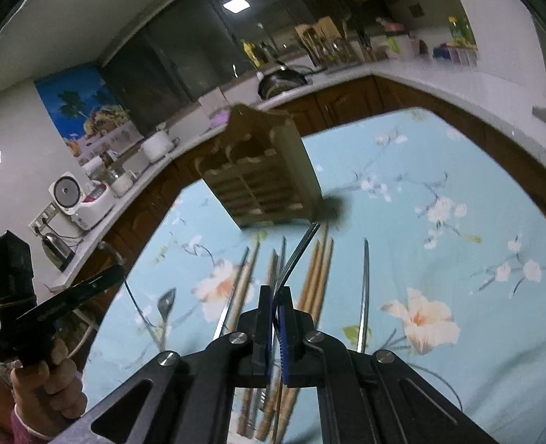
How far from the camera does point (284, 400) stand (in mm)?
146

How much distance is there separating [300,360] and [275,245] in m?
0.241

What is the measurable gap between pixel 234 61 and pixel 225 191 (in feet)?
5.693

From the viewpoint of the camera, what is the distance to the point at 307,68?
1.140m

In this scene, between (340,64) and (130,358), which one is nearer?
(130,358)

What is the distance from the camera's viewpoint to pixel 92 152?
1.384 m

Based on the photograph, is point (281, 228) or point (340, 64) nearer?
point (281, 228)

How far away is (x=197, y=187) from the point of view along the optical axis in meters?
0.649

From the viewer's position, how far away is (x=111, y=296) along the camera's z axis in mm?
837

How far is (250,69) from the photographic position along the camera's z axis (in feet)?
4.979

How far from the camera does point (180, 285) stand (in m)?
0.330

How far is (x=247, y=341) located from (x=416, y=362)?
145 mm

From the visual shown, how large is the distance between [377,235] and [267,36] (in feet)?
6.013

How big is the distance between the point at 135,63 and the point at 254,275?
235.7 cm

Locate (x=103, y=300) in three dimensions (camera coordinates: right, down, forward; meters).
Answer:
(-0.771, 0.348, 0.781)

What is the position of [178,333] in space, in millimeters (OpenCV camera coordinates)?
(-123, 144, 255)

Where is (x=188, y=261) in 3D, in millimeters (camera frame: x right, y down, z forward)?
(-145, 68, 372)

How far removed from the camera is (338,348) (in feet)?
0.204

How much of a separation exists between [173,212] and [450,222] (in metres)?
0.618

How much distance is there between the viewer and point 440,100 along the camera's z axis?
15.57 inches

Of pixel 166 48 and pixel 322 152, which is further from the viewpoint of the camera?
pixel 166 48

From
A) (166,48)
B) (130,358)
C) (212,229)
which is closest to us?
(130,358)

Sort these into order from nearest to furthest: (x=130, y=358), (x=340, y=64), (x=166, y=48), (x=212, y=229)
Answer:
(x=130, y=358)
(x=212, y=229)
(x=340, y=64)
(x=166, y=48)
